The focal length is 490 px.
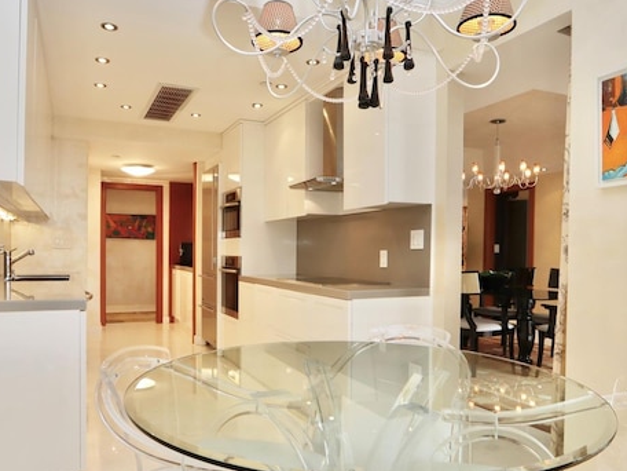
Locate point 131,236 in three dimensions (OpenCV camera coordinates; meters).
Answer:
(-3.44, 0.02, 8.92)

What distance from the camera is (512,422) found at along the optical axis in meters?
1.39

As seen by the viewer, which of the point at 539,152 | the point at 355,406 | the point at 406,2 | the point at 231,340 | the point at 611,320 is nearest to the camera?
the point at 355,406

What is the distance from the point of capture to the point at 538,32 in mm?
2606

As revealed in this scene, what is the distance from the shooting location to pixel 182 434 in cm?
118

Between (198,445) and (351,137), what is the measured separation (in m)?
2.61

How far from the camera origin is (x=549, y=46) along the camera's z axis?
2784mm

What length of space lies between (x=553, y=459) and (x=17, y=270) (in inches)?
204

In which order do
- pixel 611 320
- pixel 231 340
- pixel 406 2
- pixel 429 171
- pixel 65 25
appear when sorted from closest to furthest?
1. pixel 406 2
2. pixel 611 320
3. pixel 65 25
4. pixel 429 171
5. pixel 231 340

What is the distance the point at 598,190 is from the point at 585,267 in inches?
13.5

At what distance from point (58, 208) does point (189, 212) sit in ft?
10.9

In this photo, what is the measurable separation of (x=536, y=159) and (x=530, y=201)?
1701 mm

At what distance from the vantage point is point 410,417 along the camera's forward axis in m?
1.39

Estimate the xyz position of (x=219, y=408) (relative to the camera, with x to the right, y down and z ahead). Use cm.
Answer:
(-29, 52, 144)

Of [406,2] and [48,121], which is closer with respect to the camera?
[406,2]

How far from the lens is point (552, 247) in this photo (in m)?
7.96

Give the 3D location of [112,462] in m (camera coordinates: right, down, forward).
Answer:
(-1.05, 1.18, 2.43)

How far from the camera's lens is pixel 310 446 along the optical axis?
115 cm

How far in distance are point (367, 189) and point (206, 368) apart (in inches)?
67.5

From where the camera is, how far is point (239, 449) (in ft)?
3.60

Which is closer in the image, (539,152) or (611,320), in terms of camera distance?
(611,320)

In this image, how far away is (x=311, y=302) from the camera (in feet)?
11.0

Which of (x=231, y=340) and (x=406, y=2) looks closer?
(x=406, y=2)
